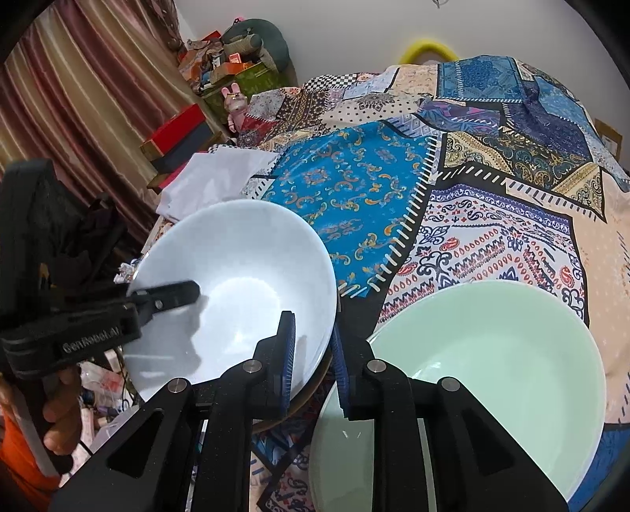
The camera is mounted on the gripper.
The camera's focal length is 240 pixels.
Pixel [502, 184] sits deeper in the scene than pixel [158, 369], by 4.8 cm.
Pixel [263, 313] sits deeper in the scene than pixel [328, 414], by 5.1 cm.
Pixel [219, 244] sits deeper in the scene than pixel [484, 287], by 5.0 cm.
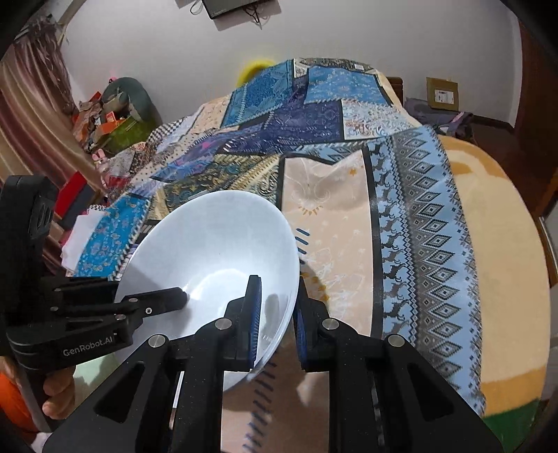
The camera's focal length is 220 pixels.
Pixel [307, 145] sits deeper in the scene than pixel [425, 235], by 18.8 cm.
